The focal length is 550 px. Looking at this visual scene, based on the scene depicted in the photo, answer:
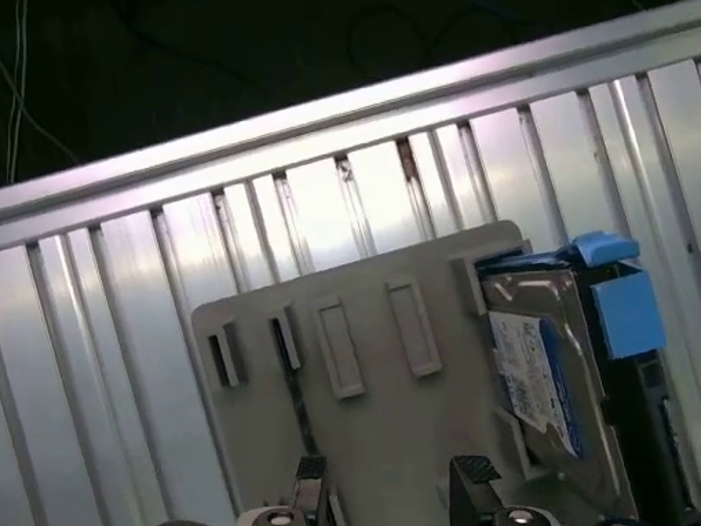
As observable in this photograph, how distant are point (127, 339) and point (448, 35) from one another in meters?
1.071

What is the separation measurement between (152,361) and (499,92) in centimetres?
27.4

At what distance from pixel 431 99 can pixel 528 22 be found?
3.271ft

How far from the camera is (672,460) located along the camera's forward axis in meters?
0.184

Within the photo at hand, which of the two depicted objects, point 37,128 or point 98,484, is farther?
point 37,128

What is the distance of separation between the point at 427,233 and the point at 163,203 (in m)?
0.166

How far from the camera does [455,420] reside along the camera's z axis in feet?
1.074

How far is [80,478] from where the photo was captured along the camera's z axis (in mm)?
334

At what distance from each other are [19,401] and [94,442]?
0.172 ft

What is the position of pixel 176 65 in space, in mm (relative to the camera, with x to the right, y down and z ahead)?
(-378, -430, 1195)

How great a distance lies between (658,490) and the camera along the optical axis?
18.3cm

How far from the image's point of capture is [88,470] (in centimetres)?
33.5

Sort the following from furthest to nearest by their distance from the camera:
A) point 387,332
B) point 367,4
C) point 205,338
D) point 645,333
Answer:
point 367,4
point 387,332
point 205,338
point 645,333

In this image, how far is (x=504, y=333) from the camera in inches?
11.02

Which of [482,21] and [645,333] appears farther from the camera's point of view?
[482,21]

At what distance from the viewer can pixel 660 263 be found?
342 millimetres

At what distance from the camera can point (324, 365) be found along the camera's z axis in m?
0.329

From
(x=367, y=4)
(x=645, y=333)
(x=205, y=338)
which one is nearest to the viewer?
(x=645, y=333)

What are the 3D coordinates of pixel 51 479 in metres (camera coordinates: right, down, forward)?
(-0.184, 0.134, 0.333)

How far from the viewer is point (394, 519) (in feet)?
1.071

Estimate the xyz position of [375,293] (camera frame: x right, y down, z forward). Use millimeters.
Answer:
(15, 19, 330)

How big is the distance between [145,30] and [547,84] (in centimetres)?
109.8
